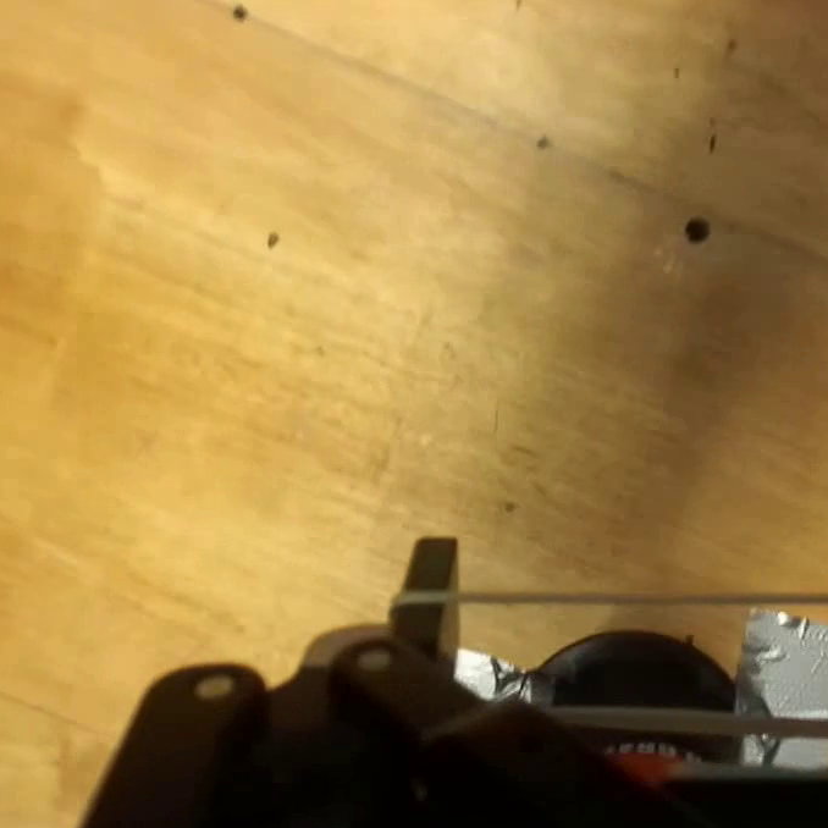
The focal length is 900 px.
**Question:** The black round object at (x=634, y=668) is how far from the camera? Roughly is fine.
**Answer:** 36 centimeters

